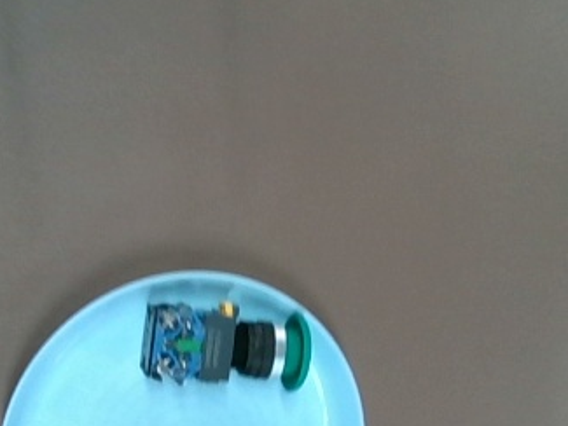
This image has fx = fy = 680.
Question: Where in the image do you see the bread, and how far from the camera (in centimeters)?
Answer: Bread not visible

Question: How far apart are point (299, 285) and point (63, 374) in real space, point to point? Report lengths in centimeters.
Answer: 12.9 centimetres

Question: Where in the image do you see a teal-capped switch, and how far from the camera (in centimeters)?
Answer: (226, 348), 31.0 centimetres

